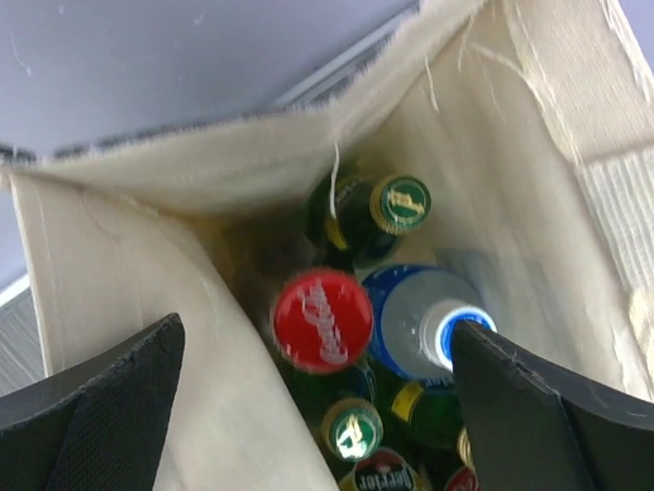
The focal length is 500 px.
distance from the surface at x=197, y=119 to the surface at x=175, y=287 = 21 cm.
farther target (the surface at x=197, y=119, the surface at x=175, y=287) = The surface at x=197, y=119.
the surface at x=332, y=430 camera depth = 23 cm.
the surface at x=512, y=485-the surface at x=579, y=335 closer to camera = The surface at x=512, y=485.
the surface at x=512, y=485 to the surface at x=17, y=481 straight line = 9 cm.
